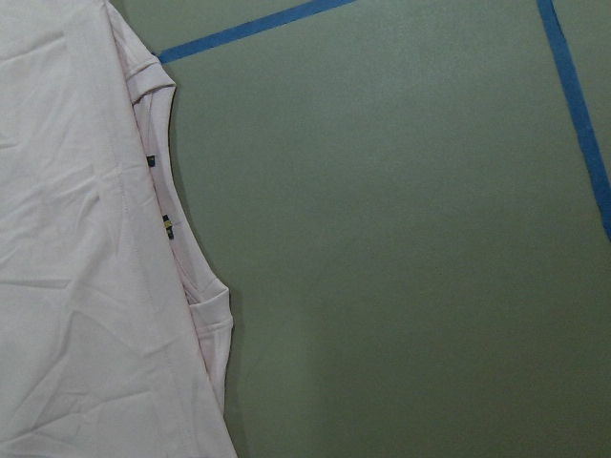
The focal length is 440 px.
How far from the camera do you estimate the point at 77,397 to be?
308mm

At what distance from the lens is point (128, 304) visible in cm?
30.6

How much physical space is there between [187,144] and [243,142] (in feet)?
0.136

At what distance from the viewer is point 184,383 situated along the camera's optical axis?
11.49 inches

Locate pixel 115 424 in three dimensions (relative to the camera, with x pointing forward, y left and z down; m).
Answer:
(0.301, 0.130, 0.134)

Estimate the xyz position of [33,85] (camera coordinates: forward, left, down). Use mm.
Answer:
(337, 209, -109)

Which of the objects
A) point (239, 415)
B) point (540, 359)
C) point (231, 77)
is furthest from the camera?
point (231, 77)

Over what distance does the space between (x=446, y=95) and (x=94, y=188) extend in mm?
250

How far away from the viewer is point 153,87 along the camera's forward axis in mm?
315

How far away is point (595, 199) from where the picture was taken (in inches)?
10.20

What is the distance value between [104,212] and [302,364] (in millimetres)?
175

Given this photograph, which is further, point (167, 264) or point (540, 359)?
point (167, 264)

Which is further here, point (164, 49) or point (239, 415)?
point (164, 49)

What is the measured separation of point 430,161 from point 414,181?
0.052 ft

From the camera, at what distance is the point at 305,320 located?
286mm

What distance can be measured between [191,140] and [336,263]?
134 millimetres

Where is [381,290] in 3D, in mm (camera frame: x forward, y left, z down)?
(278, -47, 40)

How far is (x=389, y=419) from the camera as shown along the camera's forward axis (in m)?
0.270

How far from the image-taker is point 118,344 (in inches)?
12.05

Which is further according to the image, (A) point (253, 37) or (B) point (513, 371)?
(A) point (253, 37)

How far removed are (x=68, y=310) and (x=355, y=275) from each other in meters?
0.206

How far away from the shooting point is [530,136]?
10.58 inches

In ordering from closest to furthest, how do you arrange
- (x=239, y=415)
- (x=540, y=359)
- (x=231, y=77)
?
(x=540, y=359) → (x=239, y=415) → (x=231, y=77)
